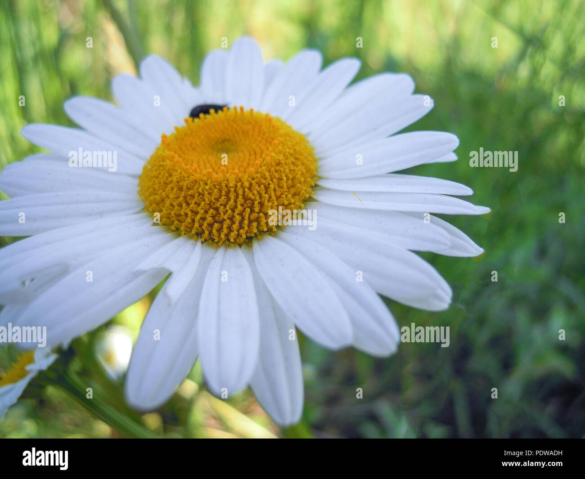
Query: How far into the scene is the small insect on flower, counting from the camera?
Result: roughly 7.4 centimetres
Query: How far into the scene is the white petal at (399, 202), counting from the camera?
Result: roughly 5.9 centimetres
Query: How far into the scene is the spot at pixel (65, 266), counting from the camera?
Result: roughly 5.7 centimetres
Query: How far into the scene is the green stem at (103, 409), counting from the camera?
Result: roughly 5.9 centimetres
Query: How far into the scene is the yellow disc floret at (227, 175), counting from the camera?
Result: roughly 6.2 centimetres
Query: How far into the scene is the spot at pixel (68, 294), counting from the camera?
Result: roughly 5.4 centimetres
